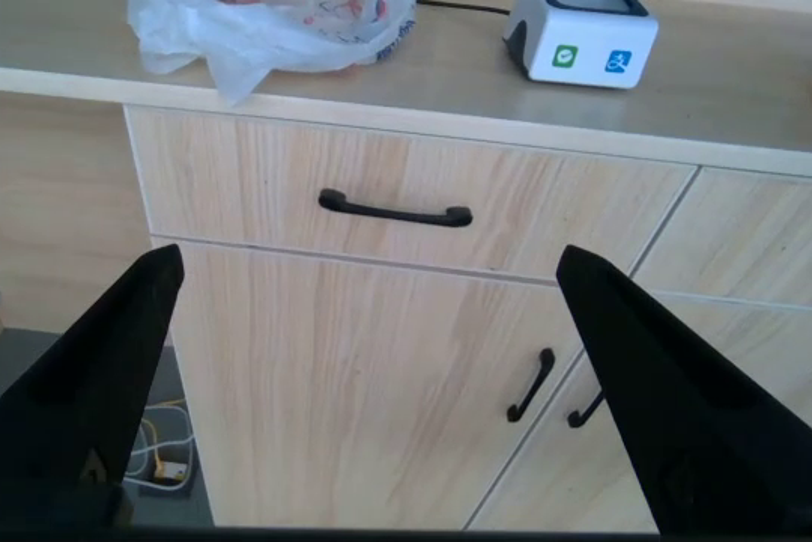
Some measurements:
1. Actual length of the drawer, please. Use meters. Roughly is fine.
About 0.43 meters.
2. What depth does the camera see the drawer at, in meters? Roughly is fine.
About 0.39 meters.
